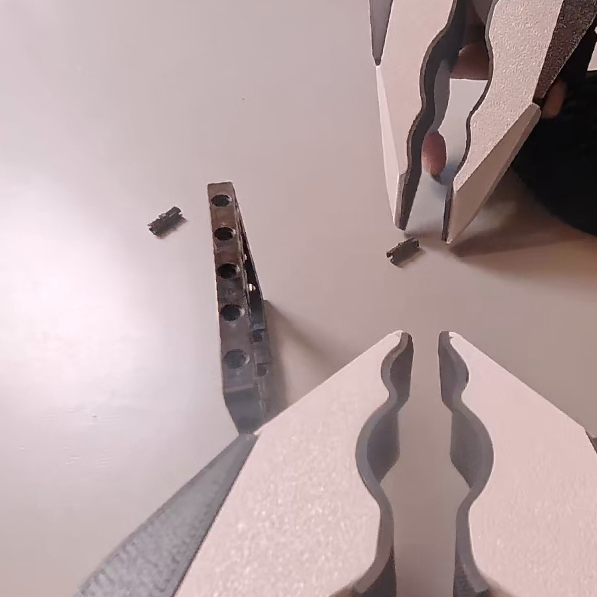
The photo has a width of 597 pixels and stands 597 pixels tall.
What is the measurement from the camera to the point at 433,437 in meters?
0.179

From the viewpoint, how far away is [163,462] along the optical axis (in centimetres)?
18.8

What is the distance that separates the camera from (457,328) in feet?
0.696

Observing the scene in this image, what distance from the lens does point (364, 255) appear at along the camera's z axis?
0.809 ft

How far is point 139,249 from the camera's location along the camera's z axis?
0.264 m

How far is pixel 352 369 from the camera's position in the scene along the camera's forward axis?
4.49 inches

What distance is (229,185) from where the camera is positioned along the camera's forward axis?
0.193 meters

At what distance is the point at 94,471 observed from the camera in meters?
0.189
